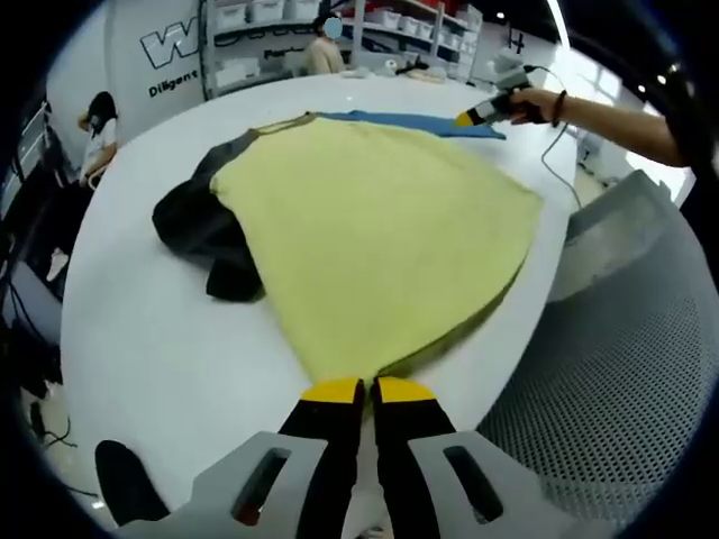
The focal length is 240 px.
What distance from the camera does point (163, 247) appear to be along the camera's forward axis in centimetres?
17.5

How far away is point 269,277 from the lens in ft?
0.498

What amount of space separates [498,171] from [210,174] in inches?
15.00

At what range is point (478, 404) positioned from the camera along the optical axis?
4.67 inches

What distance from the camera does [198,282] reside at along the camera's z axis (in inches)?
6.18

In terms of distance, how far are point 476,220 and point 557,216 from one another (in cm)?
17.7

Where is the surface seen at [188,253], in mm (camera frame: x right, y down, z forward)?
(-158, -14, 171)

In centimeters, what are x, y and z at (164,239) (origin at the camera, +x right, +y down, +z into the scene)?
(-19.2, -2.8, 16.9)

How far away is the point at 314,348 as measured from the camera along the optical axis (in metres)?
0.130

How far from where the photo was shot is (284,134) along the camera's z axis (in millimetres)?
314

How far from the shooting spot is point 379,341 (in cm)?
13.3

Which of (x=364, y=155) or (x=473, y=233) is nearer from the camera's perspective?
(x=473, y=233)

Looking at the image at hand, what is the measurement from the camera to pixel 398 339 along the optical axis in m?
0.135

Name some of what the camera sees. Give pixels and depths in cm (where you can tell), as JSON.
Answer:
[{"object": "white counter", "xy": [157, 359]}, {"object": "yellow garment", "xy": [371, 236], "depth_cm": 18.6}]

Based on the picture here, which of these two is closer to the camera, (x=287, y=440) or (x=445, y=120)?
(x=287, y=440)

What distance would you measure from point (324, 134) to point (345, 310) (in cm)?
28.9

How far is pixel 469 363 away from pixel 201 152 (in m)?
0.465

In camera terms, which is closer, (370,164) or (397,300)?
(397,300)
